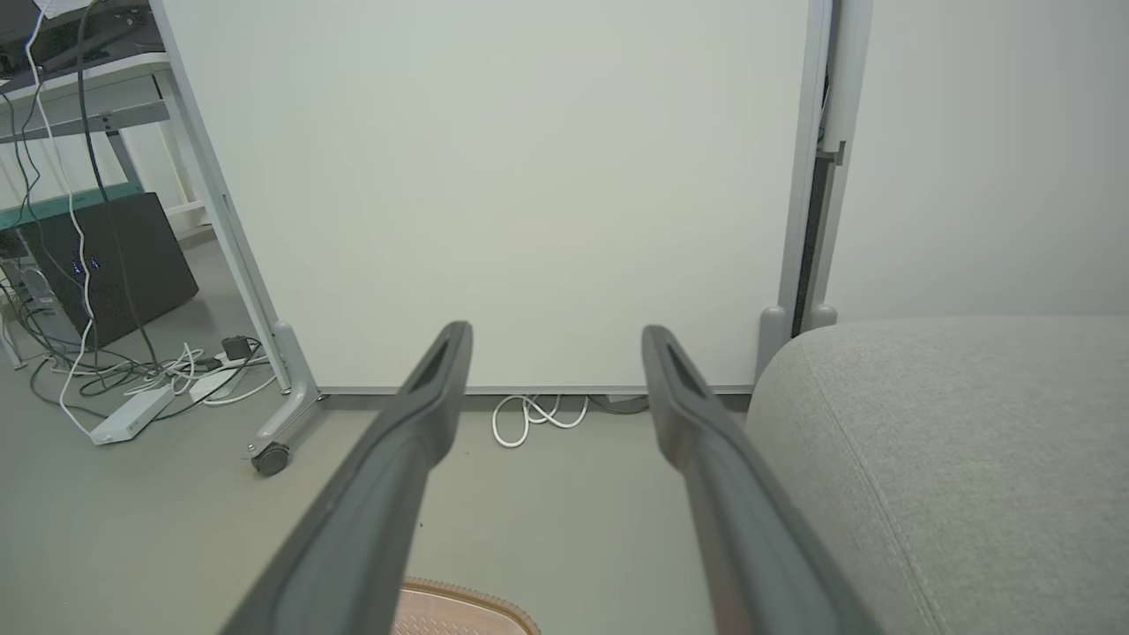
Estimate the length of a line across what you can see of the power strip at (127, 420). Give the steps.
Actual span ≈ 21.9 cm
Edges: (99, 445), (171, 384)
Span in pixels = √((171 − 99)² + (445 − 384)²) = 94 px
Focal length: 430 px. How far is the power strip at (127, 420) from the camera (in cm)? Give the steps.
Distance from the camera = focal length × actual span ÷ span in pixels = 430 × 21.9 ÷ 94 = 100.2 cm
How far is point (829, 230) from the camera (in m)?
0.665
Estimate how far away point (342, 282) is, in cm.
83.1
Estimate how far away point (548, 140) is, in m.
0.664
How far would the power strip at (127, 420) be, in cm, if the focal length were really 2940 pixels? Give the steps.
Distance from the camera = focal length × actual span ÷ span in pixels = 2940 × 21.9 ÷ 94 = 685.0 cm
